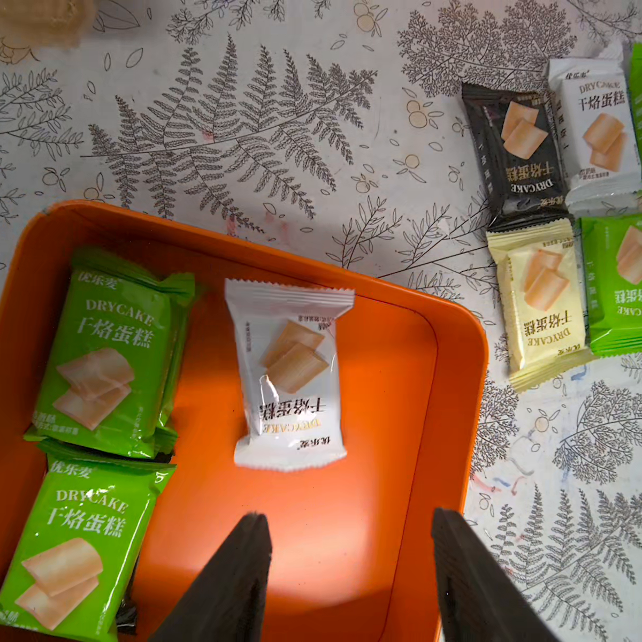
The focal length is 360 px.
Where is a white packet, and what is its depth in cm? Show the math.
Pixel: (283, 317)
Opposite edges: (280, 470), (290, 286)
Size in the image = sqrt((290 - 280)^2 + (470 - 286)^2) = 184 px
Physical size: about 8.5 cm
Distance from the camera = focal length * physical size / size in the image = 360 * 8.5 / 184 = 16.6 cm
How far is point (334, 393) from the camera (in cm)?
17.5
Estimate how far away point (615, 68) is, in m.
0.22
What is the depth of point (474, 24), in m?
0.22
